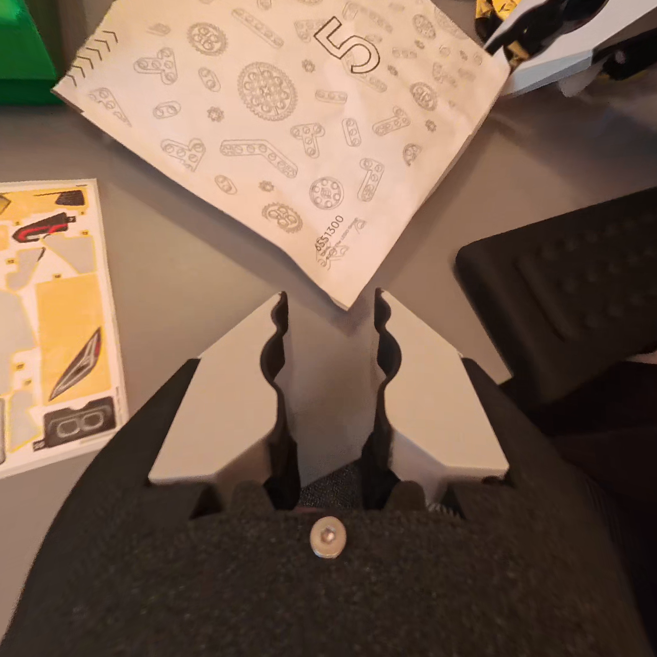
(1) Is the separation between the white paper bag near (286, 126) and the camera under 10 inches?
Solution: Yes
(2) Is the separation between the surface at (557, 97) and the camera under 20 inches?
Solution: Yes
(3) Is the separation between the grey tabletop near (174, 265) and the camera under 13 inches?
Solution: Yes
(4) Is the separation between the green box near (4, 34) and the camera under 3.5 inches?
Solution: No
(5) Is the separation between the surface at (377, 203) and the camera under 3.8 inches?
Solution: No
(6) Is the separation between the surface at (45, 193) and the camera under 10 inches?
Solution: Yes
